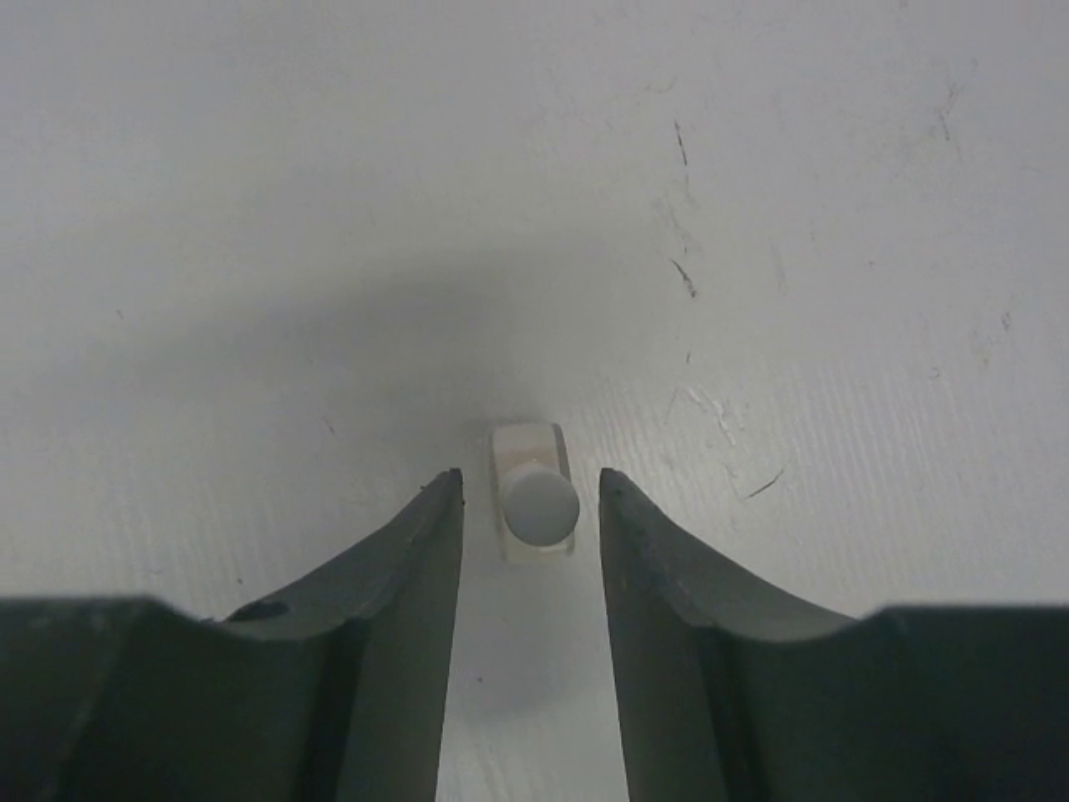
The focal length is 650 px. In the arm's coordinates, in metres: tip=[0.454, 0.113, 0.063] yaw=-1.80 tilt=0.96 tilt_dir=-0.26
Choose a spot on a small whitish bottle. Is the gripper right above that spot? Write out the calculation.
Small whitish bottle: pixel (535, 495)
Spot straight below the gripper: (530, 486)
Gap right in the image: about 0.000 m
Gap up in the image: about -0.002 m
Image right, in the arm's axes = (cos(yaw), sin(yaw)) = (cos(-1.80), sin(-1.80)) = (-0.227, -0.974)
Image up, in the arm's axes = (-sin(yaw), cos(yaw)) = (0.974, -0.227)
Move = gap right * image right + gap up * image up = 0.000 * (-0.227, -0.974) + (-0.002) * (0.974, -0.227) = (-0.002, 0.000) m
New position = tip + move = (0.454, 0.113) + (-0.002, 0.000) = (0.452, 0.113) m
Length of the move = sqrt((-0.002)^2 + 0.000^2) = 0.002 m
Lined up (within 0.02 m)? 0.002 < 0.02, so yes
